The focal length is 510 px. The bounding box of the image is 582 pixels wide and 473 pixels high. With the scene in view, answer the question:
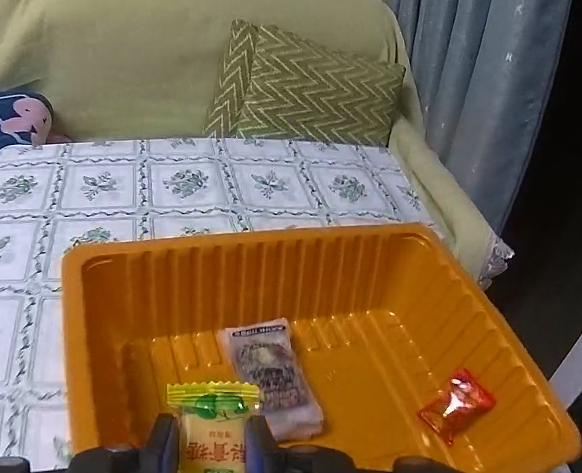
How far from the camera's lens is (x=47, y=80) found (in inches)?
42.71

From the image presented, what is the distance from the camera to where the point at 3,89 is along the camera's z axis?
3.465 feet

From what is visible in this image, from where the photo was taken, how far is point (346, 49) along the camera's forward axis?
1192 millimetres

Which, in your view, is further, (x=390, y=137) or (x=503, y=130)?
(x=390, y=137)

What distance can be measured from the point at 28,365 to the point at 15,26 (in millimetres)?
1034

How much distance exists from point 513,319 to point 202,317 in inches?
51.32

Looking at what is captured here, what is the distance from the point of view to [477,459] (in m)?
0.30

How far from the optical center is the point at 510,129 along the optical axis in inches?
39.75

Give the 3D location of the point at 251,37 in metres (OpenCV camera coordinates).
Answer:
(-0.076, -0.453, 1.085)

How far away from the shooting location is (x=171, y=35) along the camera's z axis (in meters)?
1.10

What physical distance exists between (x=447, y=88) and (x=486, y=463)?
3.376ft

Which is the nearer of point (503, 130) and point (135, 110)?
point (503, 130)

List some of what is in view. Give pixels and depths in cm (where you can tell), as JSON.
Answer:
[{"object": "green-covered sofa", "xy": [125, 45], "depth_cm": 108.1}, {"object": "small red-orange candy", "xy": [457, 406], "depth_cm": 30.3}, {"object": "grey wrapped snack", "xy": [274, 379], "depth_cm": 29.6}, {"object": "yellow snack packet", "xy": [212, 451]}, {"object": "orange tray", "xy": [92, 307]}]

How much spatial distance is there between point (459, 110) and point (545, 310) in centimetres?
62.1

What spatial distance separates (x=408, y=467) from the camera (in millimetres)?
91

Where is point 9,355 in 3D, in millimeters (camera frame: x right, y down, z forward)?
(-187, 76, 293)

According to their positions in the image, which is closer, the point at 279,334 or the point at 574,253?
the point at 279,334

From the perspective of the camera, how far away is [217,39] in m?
1.12
